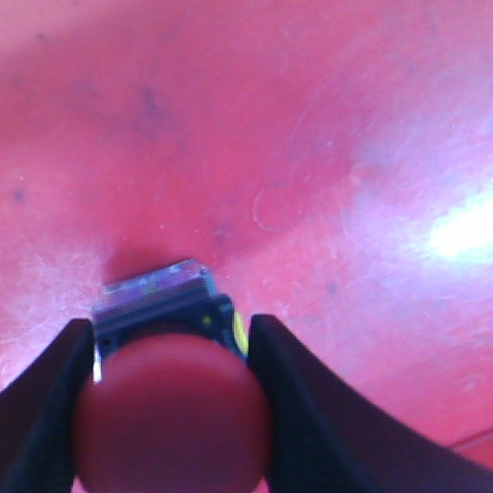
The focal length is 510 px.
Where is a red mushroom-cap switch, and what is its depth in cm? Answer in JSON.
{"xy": [175, 420], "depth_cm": 9.2}
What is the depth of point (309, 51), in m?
0.167
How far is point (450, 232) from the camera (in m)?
0.176
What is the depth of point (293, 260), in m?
0.179
